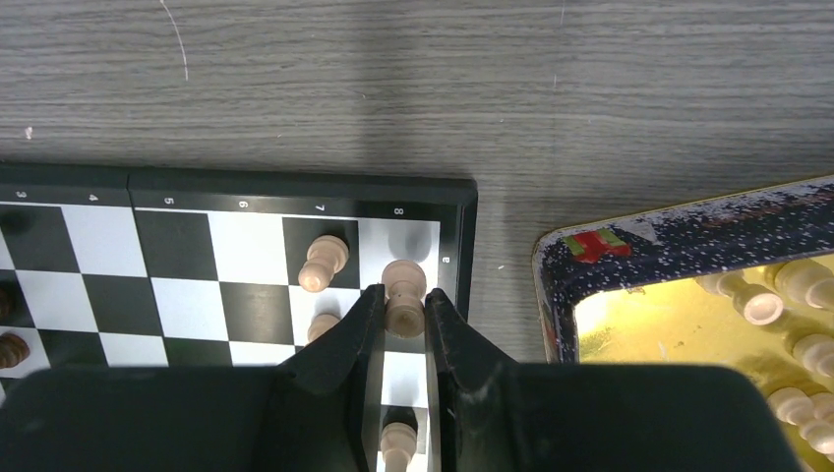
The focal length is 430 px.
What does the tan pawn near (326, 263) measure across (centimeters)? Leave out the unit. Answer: 1.2
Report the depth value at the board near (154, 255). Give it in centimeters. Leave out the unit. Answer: 18.4
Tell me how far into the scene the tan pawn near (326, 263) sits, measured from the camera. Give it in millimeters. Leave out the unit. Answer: 158
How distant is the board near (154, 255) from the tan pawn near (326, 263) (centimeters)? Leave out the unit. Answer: 8.4
